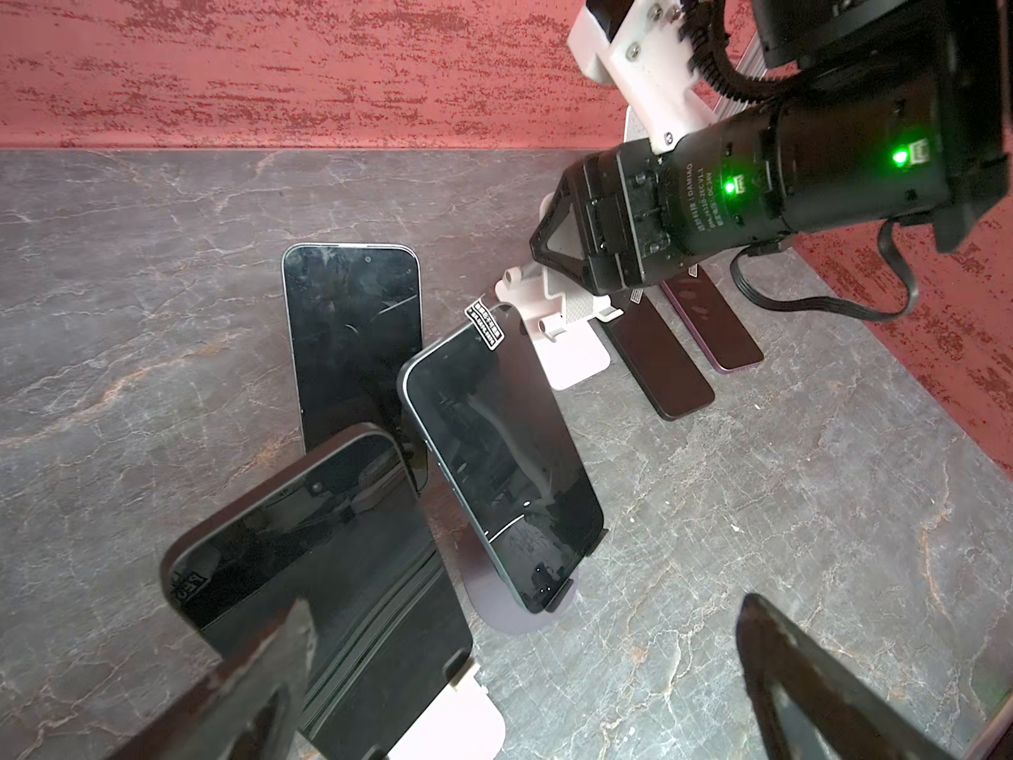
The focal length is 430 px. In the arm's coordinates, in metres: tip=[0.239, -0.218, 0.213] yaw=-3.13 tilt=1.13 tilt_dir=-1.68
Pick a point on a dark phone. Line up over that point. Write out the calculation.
Dark phone: pixel (316, 578)
Where the gripper would land: (447, 680)
Gap right in the image ~ -0.055 m
Gap up in the image ~ 0.021 m
Image right, in the arm's axes = (cos(yaw), sin(yaw)) = (cos(-3.13), sin(-3.13)) = (-1.000, -0.012)
Image up, in the arm's axes = (-sin(yaw), cos(yaw)) = (0.012, -1.000)
Move = gap right * image right + gap up * image up = -0.055 * (-1.000, -0.012) + 0.021 * (0.012, -1.000) = (0.055, -0.020) m
New position = tip + move = (0.239, -0.218) + (0.055, -0.020) = (0.294, -0.238) m
Distance to move = sqrt(0.055**2 + (-0.020)**2) = 0.059 m
Already lined up (within 0.02 m)? 0.059 >= 0.02, so no
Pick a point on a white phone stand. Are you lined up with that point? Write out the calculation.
White phone stand: pixel (448, 727)
Where the gripper would land: (447, 680)
Gap right in the image ~ 0.008 m
Gap up in the image ~ -0.018 m
Image right, in the arm's axes = (cos(yaw), sin(yaw)) = (cos(-3.13), sin(-3.13)) = (-1.000, -0.012)
Image up, in the arm's axes = (-sin(yaw), cos(yaw)) = (0.012, -1.000)
Move = gap right * image right + gap up * image up = 0.008 * (-1.000, -0.012) + (-0.018) * (0.012, -1.000) = (-0.008, 0.018) m
New position = tip + move = (0.239, -0.218) + (-0.008, 0.018) = (0.231, -0.200) m
Distance to move = sqrt((-0.008)**2 + 0.018**2) = 0.01970 m
Lined up (within 0.02 m)? 0.01970 < 0.02, so yes
